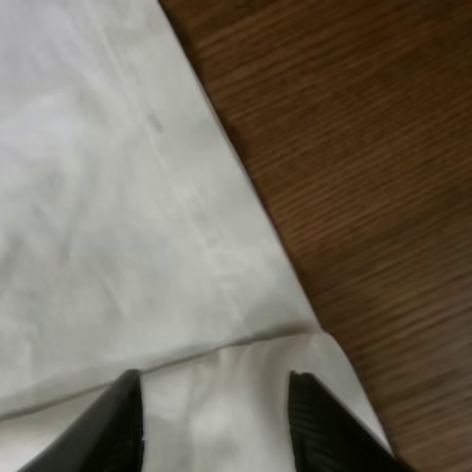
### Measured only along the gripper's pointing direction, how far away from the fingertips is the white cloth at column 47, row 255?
0.069 m

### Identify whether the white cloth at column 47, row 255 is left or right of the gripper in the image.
Left

